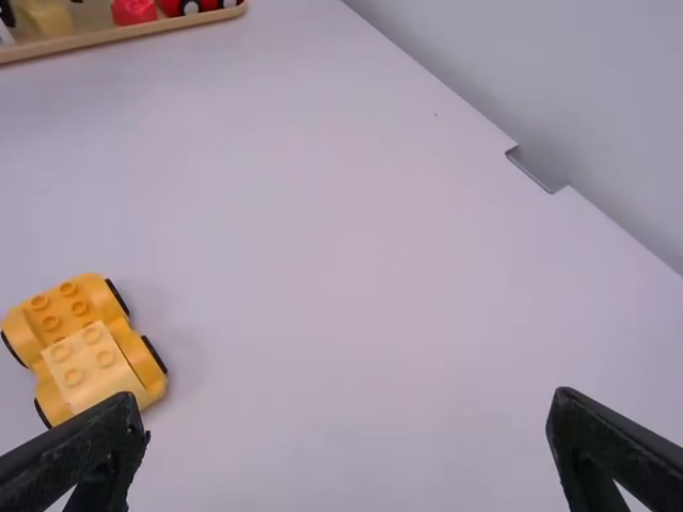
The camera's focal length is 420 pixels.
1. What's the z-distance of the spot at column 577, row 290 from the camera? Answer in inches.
13.5 inches
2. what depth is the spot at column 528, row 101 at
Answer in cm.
44.0 centimetres
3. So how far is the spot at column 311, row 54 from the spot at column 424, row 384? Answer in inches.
14.9 inches
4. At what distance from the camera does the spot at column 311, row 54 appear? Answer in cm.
46.9 centimetres
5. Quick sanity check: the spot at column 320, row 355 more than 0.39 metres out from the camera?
No
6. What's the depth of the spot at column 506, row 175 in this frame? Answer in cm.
41.0 centimetres
